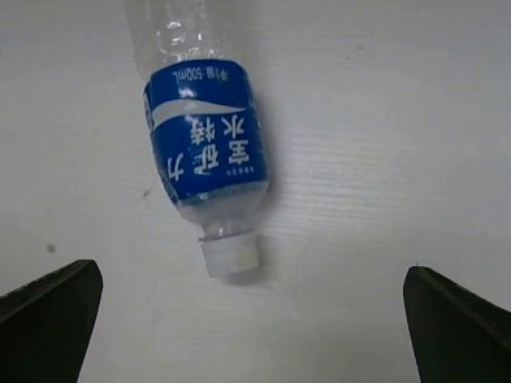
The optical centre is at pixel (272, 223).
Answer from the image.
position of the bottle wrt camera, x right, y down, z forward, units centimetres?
(-3.2, -3.6, 26.2)
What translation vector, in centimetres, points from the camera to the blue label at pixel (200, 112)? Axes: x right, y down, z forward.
(-3.7, -5.7, 26.2)
